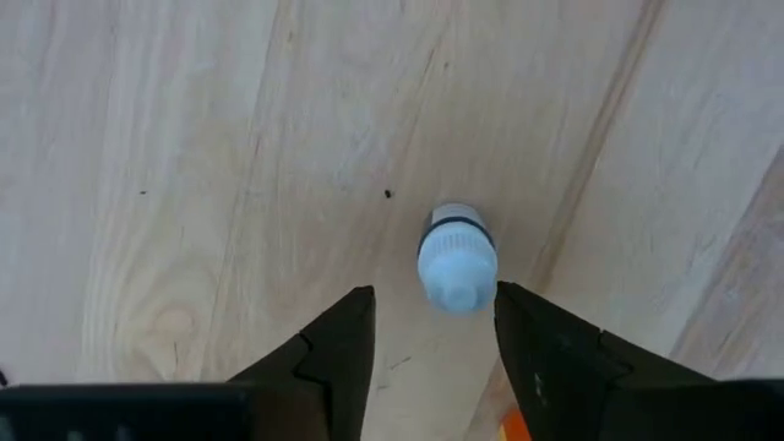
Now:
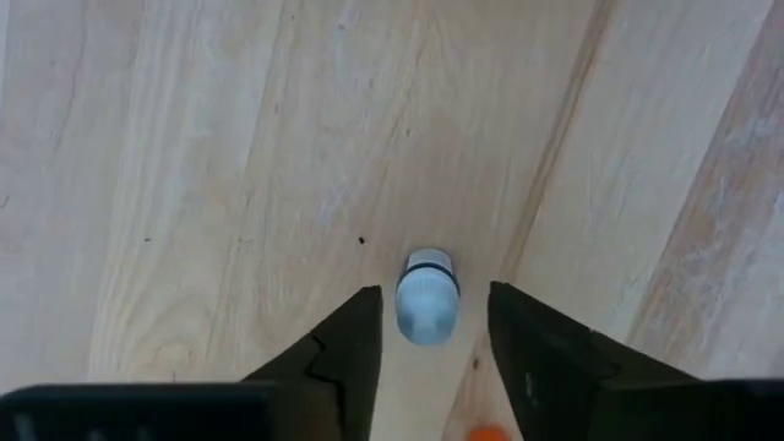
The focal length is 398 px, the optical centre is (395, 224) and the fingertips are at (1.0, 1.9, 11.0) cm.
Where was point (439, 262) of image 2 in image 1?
[470, 217]
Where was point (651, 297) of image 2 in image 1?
[726, 264]
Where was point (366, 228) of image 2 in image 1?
[393, 180]
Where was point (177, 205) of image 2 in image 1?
[175, 151]
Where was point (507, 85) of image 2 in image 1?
[568, 6]
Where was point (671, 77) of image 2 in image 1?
out of view
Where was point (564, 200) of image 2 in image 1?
[629, 147]
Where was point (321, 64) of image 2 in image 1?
out of view
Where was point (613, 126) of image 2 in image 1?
[696, 56]
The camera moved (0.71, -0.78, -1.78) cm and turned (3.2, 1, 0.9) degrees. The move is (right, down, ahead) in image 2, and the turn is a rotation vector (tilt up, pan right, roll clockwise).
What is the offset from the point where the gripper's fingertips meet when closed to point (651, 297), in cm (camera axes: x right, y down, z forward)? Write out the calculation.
Same point in image 1: (726, 264)
Lens distortion: small
Corrected for the turn = (726, 264) rotated by (-3.2, -1, -0.9) degrees = (717, 281)
Parallax in x = 717 - 651 = 66 px
Pixels from centre = 717 - 395 = 322 px
Depth = (focal length × move right - pixels from centre × move ahead) / parallax = (398 × 0.71 - 322 × (-1.78)) / 66 = (282.58 - (-573.16)) / 66 = 855.74 / 66 = 13.0 cm
Right of the camera = (x - centre x) × depth / focal length = (651 - 395) × 13.0 / 398 = 8.4 cm
Down from the camera = (y - centre y) × depth / focal length = (297 - 224) × 13.0 / 398 = 2.4 cm
Offset = (right, down, depth) - fingertips = (8.4, 2.4, 13.0) - (1.0, 1.9, 11.0) = (7.4, 0.5, 2.0) cm
Between the fingers? no
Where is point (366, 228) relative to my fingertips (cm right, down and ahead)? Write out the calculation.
Same point in image 1: (393, 180)
Lens distortion: small
Corrected for the turn = (393, 180) rotated by (-3.2, -1, -0.9) degrees = (386, 202)
Parallax in y = 202 - 228 = -26 px
Pixels from centre = 202 - 224 = -22 px
Depth = (focal length × move down - pixels from centre × move ahead) / parallax = (398 × (-0.78) - (-22) × (-1.78)) / (-26) = (-310.44 - 39.16) / (-26) = -349.6 / (-26) = 13.4 cm
Right of the camera = (x - centre x) × depth / focal length = (366 - 395) × 13.4 / 398 = -1.0 cm
Down from the camera = (y - centre y) × depth / focal length = (228 - 224) × 13.4 / 398 = 0.1 cm
Offset = (right, down, depth) - fingertips = (-1.0, 0.1, 13.4) - (1.0, 1.9, 11.0) = (-2.0, -1.8, 2.4) cm
Between the fingers? no
